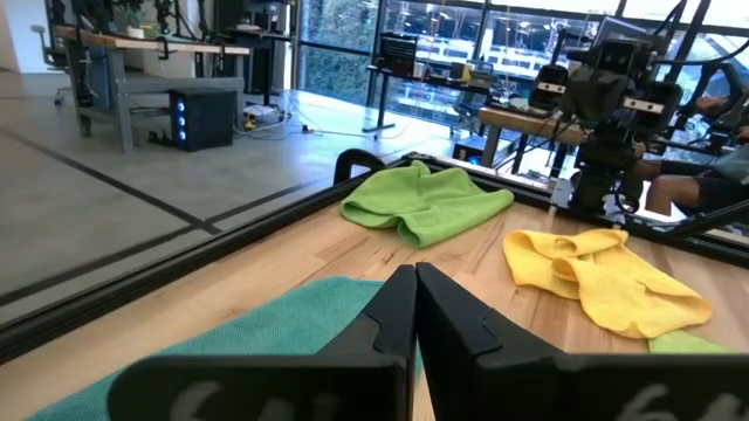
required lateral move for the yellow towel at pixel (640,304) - Right.
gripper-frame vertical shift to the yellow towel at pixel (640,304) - 19.2 centimetres down.
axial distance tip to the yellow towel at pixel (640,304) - 27.9 centimetres.
